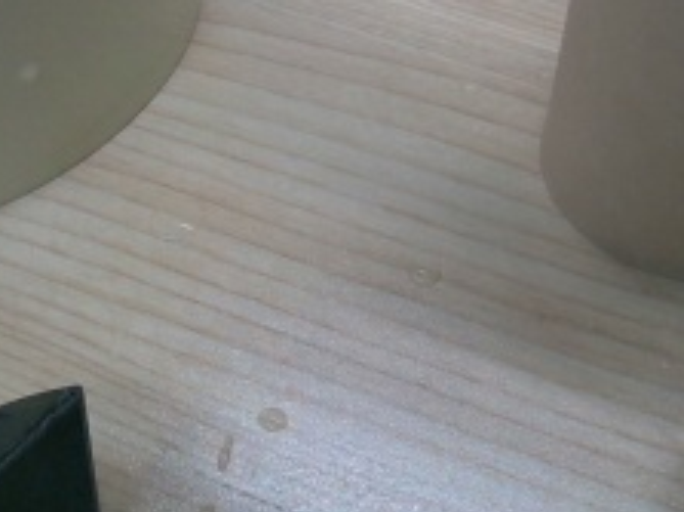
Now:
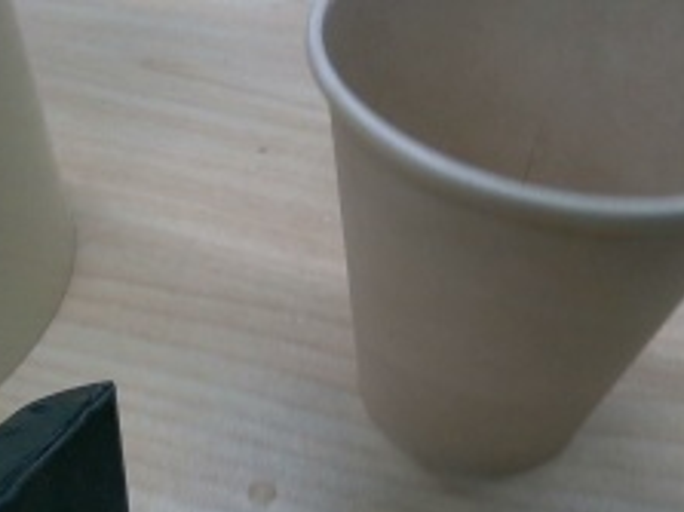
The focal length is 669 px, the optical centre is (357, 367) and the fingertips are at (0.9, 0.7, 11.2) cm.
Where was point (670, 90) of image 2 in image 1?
out of view
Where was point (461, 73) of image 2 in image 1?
out of view
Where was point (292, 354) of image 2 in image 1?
[460, 124]
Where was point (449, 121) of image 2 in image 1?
out of view
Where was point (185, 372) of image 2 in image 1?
[332, 134]
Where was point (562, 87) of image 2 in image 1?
out of view
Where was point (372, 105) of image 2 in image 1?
out of view
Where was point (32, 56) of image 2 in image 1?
out of view
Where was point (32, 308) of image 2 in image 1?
[153, 46]
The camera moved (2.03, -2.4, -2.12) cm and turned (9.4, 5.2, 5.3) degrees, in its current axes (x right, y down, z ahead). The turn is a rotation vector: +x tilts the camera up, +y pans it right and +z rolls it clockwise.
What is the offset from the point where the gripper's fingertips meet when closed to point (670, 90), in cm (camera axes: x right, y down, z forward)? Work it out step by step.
Same point in image 1: out of view, so can't triangulate
Depth ≈ 11.8 cm
Right of the camera = (x − centre x) × depth ÷ focal length = (670 − 357) × 11.8 ÷ 669 = 5.5 cm
Down from the camera = (y − centre y) × depth ÷ focal length = (90 − 367) × 11.8 ÷ 669 = -4.9 cm
From the fingertips = (right, down, depth) − fingertips = (5.5, -4.9, 11.8) − (0.9, 0.7, 11.2) = (4.6, -5.6, 0.6) cm
Between the fingers? no
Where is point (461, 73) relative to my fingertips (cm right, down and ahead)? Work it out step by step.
Same point in image 1: out of view, so can't triangulate
Depth ≈ 12.9 cm
Right of the camera = (x − centre x) × depth ÷ focal length = (461 − 357) × 12.9 ÷ 669 = 2.0 cm
Down from the camera = (y − centre y) × depth ÷ focal length = (73 − 367) × 12.9 ÷ 669 = -5.7 cm
From the fingertips = (right, down, depth) − fingertips = (2.0, -5.7, 12.9) − (0.9, 0.7, 11.2) = (1.1, -6.4, 1.7) cm
Between the fingers? no
